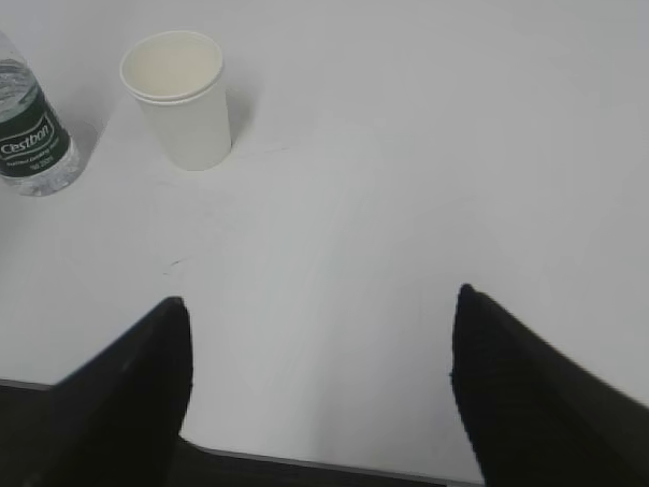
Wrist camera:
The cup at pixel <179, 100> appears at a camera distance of thirty-six centimetres.
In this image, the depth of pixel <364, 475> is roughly thirty-one centimetres.
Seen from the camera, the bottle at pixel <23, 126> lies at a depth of thirty-seven centimetres.
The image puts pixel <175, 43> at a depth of forty centimetres.
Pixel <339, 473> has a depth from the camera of thirty-one centimetres.
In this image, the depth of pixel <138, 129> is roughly forty-six centimetres.
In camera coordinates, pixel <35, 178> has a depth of forty centimetres.
